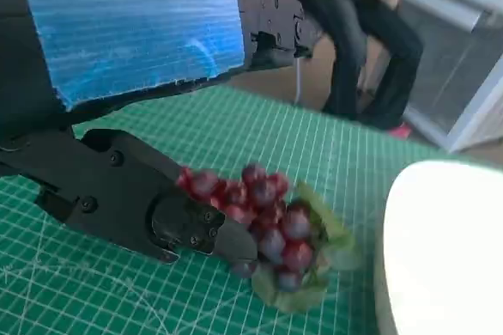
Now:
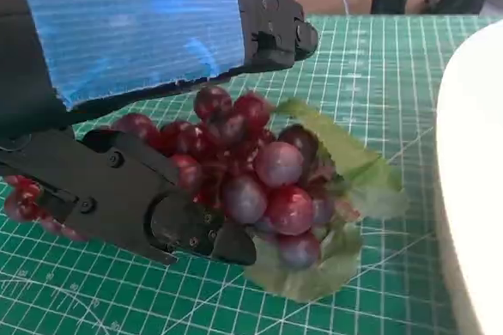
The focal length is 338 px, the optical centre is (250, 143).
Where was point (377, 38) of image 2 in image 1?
[345, 140]
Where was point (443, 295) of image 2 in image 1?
[369, 320]
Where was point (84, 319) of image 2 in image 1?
[139, 303]
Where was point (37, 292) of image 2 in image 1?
[99, 280]
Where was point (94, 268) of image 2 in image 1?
[143, 269]
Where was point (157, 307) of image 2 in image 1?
[192, 302]
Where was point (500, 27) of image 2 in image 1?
[422, 168]
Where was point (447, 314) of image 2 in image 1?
[370, 331]
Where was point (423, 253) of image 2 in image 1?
[360, 294]
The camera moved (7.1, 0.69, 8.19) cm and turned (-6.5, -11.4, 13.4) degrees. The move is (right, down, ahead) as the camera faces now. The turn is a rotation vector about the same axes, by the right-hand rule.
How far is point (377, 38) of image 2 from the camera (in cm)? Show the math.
Match in image 1: (345, 140)
Lens distortion: small
Without the rotation = (345, 140) rotated by (6.5, 11.4, -13.4) degrees = (416, 67)
Disparity in x = 416 - 377 = 39 px
Pixels from centre = 416 - 250 = 166 px
Depth = (focal length * move right - pixels from centre * move ahead) / disparity = (338 * 7.1 - 166 * 8.19) / 39 = (2399.8 - 1359.54) / 39 = 1040.26 / 39 = 26.7 cm
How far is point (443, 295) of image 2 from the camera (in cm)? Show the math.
Match in image 1: (369, 320)
Lens distortion: small
Without the rotation = (369, 320) rotated by (6.5, 11.4, -13.4) degrees = (480, 248)
Disparity in y = 248 - 295 = -47 px
Pixels from centre = 248 - 143 = 105 px
Depth = (focal length * move down - pixels from centre * move ahead) / disparity = (338 * 0.69 - 105 * 8.19) / (-47) = (233.22 - 859.95) / (-47) = -626.73 / (-47) = 13.3 cm
